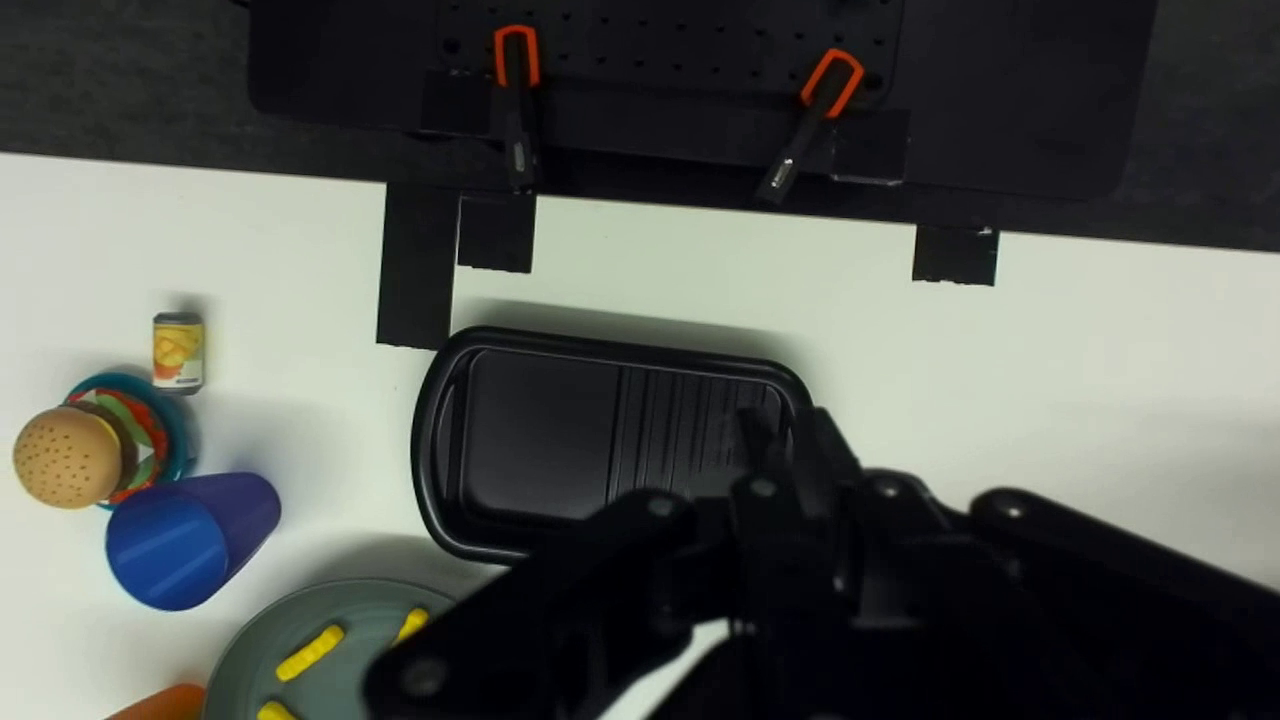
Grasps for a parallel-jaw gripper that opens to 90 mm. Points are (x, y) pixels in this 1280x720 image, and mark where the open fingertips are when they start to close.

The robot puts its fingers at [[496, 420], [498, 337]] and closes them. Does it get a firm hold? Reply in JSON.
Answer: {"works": false, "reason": "too_narrow"}

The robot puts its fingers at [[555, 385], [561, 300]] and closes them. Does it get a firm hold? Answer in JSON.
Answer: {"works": true}

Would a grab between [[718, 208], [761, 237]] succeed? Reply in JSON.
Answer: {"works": false, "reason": "misses"}

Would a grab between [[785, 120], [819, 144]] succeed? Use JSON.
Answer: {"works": true}

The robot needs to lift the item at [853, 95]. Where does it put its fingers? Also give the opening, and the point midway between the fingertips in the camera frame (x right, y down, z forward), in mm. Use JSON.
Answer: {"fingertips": [[781, 115], [826, 145]], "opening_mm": 36, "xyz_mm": [106, -153, 485]}

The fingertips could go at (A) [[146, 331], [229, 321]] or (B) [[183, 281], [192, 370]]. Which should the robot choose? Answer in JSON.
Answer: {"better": "A", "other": "finger_hits_object"}

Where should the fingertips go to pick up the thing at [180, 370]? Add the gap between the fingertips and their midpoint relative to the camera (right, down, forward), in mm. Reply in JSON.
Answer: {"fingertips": [[160, 300], [216, 407]], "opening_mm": 82, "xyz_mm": [-312, -6, 504]}

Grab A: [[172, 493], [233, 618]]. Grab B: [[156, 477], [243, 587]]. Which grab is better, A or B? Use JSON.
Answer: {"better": "B", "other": "finger_hits_object"}

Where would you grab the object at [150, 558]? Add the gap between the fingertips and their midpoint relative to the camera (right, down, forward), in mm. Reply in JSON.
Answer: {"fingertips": [[165, 471], [233, 594]], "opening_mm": 90, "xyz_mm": [-286, 110, 473]}

